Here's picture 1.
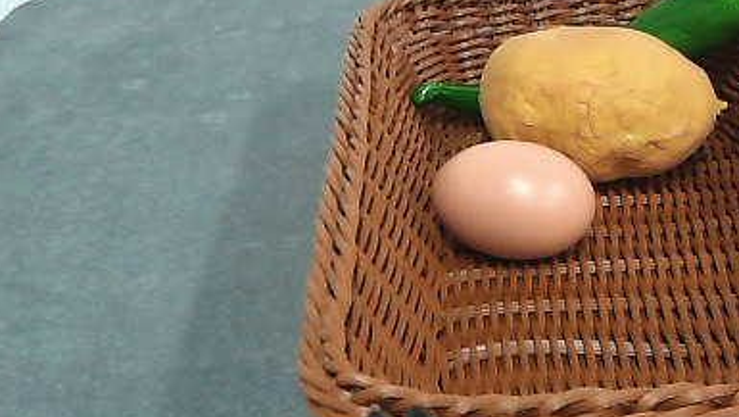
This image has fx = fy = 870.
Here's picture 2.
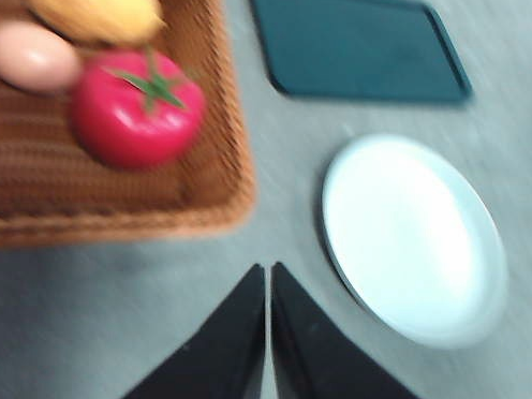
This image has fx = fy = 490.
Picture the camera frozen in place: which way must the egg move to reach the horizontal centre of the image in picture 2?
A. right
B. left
A

